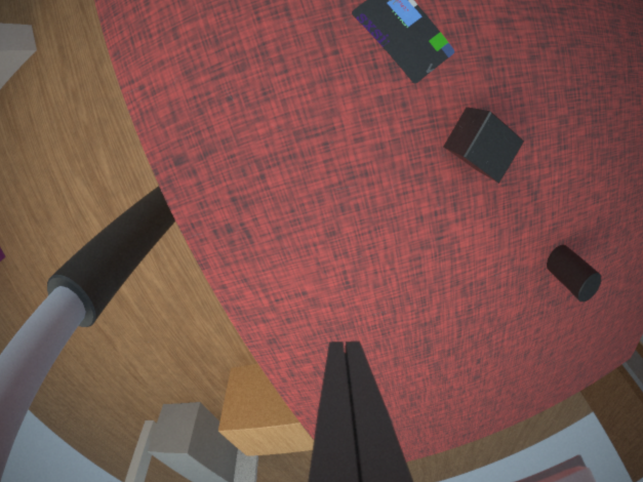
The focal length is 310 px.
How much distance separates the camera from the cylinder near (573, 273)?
28.7 centimeters

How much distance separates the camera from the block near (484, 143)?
22.4 centimeters

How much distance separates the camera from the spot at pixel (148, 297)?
142.5 centimeters

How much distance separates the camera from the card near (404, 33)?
22.1 centimeters

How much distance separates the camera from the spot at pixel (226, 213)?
29.3 centimeters

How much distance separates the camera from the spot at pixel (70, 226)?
121.6 centimeters

